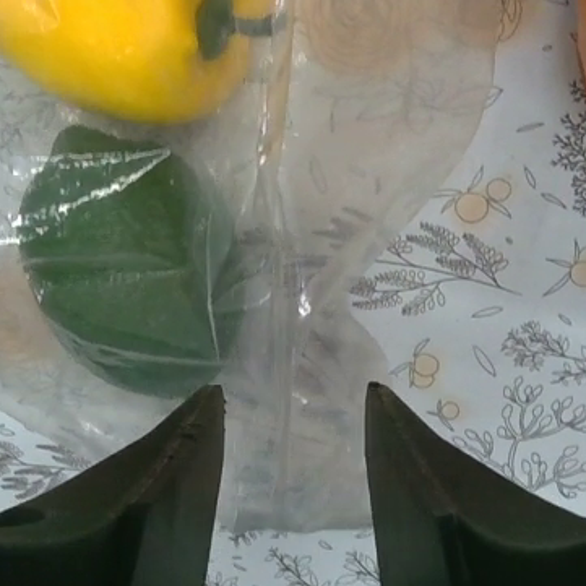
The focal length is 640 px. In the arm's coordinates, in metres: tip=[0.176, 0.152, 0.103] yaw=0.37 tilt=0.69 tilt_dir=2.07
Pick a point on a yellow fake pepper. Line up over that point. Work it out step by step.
Yellow fake pepper: at (124, 15)
Going straight down, the gripper lands at: (323, 324)
Offset right in the picture ≈ -0.043 m
Offset up in the picture ≈ 0.090 m
Picture right, in the arm's axes = (cos(yaw), sin(yaw)) = (cos(0.37), sin(0.37)) = (0.932, 0.362)
Picture up, in the arm's axes = (-sin(yaw), cos(yaw)) = (-0.362, 0.932)
Move = offset right · picture right + offset up · picture up = -0.043 · (0.932, 0.362) + 0.090 · (-0.362, 0.932) = (-0.073, 0.068) m
New position = tip + move = (0.176, 0.152) + (-0.073, 0.068) = (0.103, 0.220) m
Length of the move = √((-0.073)² + 0.068²) = 0.100 m
Lined up to begin with (within 0.02 m)? 0.100 ≥ 0.02, so no
